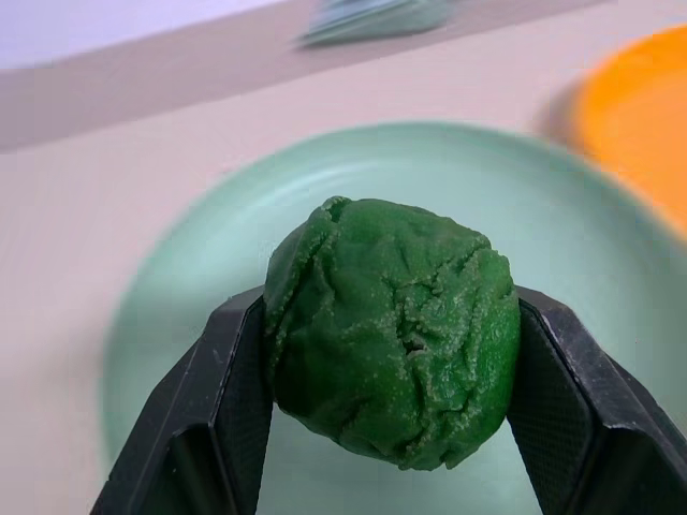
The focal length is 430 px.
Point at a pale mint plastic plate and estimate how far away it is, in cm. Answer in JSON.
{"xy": [578, 240], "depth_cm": 16.1}
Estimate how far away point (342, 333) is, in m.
0.071
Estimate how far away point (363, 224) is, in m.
0.083
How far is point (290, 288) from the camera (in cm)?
8.1
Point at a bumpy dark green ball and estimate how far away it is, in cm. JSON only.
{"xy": [392, 337], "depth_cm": 7.0}
